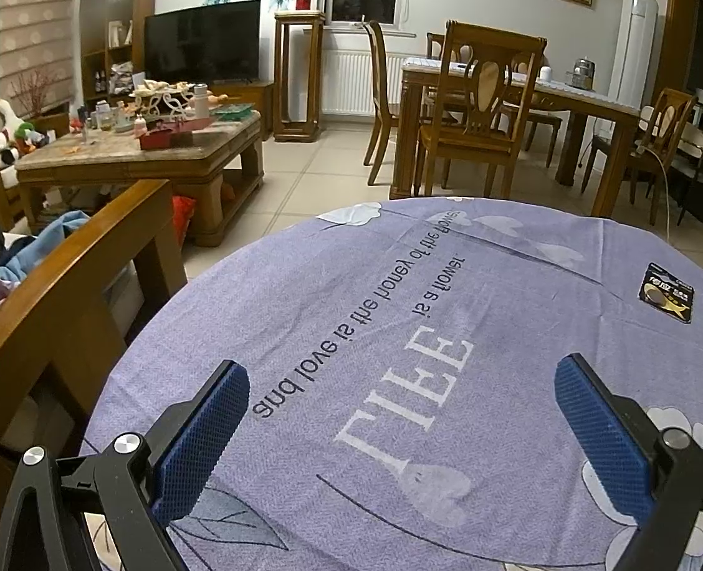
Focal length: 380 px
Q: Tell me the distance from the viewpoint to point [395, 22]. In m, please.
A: Maybe 2.862 meters.
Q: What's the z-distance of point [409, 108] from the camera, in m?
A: Its depth is about 1.793 meters.
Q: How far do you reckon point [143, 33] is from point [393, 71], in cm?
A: approx 241.6 centimeters
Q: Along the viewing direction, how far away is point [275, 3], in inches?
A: 107.5 inches from the camera.
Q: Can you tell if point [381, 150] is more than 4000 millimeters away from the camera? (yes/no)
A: No.
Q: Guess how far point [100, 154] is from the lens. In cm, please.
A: 141.5 centimeters, roughly.
